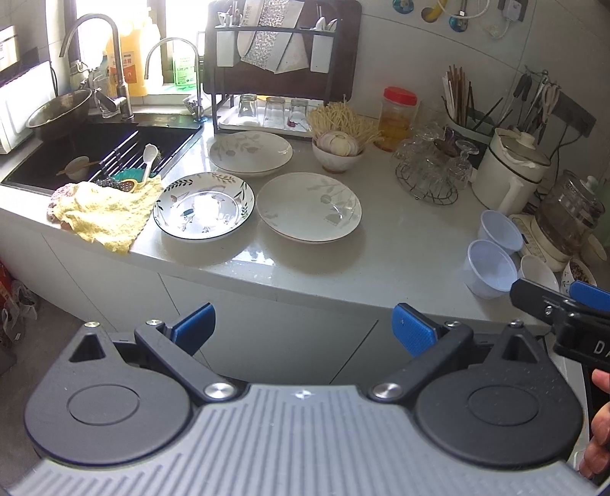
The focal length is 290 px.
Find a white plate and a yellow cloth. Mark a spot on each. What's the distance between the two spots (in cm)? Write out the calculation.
White plate: pixel (309, 208), depth ≈ 53.9 cm
Yellow cloth: pixel (103, 214), depth ≈ 46.5 cm
Gap across the image ≈ 40.9 cm
Depth gap = 53.9 − 46.5 = 7.4 cm
Distance = √(gap across the image² + depth gap²) = √(40.9² + 7.4²) = 41.6 cm
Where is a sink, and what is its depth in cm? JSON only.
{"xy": [95, 153], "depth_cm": 85.4}
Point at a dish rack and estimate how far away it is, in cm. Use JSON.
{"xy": [282, 76], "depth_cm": 64.3}
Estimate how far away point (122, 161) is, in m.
0.716
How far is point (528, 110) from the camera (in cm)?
59.2
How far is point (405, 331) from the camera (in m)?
0.121
